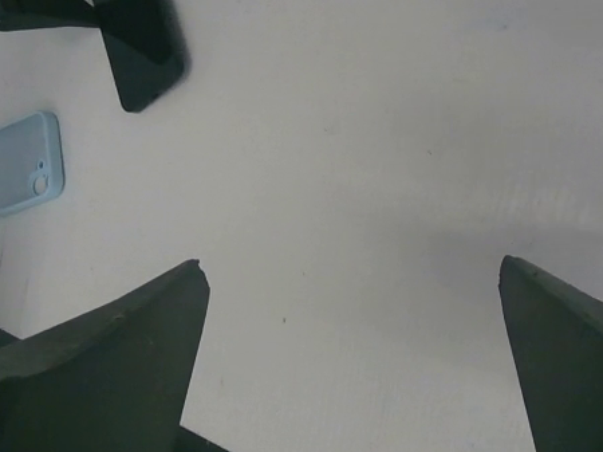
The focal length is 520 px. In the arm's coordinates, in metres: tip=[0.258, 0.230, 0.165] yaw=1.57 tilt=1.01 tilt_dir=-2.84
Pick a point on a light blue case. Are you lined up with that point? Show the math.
Light blue case: at (10, 171)
Going straight down, the gripper lands at: (475, 253)
Error right in the image ≈ -0.410 m
Error up in the image ≈ 0.069 m
Image right, in the arm's axes = (cos(yaw), sin(yaw)) = (cos(1.57), sin(1.57)) = (0.001, 1.000)
Image up, in the arm's axes = (-sin(yaw), cos(yaw)) = (-1.000, 0.001)
Move = error right × image right + error up × image up = -0.410 × (0.001, 1.000) + 0.069 × (-1.000, 0.001) = (-0.069, -0.410) m
Target = tip + move = (0.258, 0.230) + (-0.069, -0.410) = (0.189, -0.180) m
Length of the move = √((-0.069)² + (-0.410)²) = 0.416 m
Lined up (within 0.02 m)? 0.416 ≥ 0.02, so no
